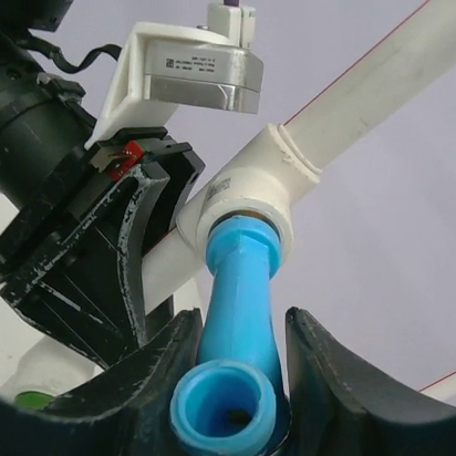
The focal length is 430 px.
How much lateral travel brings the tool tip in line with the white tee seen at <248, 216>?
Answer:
Should be 1 mm to the right.
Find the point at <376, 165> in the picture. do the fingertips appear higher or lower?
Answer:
The fingertips are lower in the picture.
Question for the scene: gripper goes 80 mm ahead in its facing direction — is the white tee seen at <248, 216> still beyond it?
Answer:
nope
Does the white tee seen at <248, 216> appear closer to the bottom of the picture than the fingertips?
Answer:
Nope.
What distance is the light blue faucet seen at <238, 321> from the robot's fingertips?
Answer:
35 mm from the fingertips.
